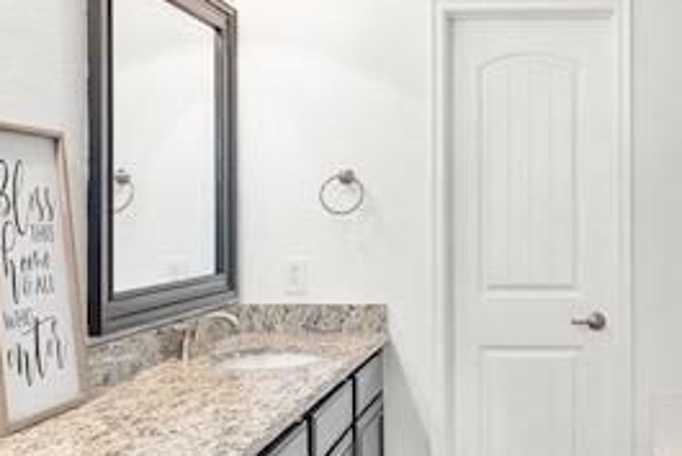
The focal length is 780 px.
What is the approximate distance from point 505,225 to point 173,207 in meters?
1.11

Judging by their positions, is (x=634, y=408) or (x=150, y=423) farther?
(x=634, y=408)

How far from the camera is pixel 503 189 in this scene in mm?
2808

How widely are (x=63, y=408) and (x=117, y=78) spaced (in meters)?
0.87

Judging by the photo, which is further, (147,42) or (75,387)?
(147,42)

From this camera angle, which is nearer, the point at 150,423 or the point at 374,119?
the point at 150,423

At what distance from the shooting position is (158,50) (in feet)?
8.11

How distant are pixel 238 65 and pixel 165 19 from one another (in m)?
0.48

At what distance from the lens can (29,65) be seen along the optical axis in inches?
76.0

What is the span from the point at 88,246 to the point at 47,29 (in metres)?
0.51

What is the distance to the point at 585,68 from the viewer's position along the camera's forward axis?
2737 millimetres

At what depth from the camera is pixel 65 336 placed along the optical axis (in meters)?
1.92

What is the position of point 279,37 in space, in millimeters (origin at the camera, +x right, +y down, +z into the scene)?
(-196, -678, 2932)

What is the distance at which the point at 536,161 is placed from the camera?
9.12 ft

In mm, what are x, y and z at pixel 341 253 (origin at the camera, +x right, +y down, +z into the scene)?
(17, 93, 2886)

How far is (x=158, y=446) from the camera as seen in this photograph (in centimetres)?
152

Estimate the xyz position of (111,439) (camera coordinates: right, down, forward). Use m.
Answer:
(-0.41, 0.40, 1.60)

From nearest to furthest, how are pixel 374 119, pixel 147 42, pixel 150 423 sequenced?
pixel 150 423 → pixel 147 42 → pixel 374 119

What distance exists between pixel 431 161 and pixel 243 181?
0.68 m

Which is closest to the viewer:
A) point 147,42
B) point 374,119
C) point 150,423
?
point 150,423

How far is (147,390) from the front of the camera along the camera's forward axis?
2.06 metres

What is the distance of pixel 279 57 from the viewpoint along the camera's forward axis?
2.93 m

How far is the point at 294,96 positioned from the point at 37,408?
1484 millimetres
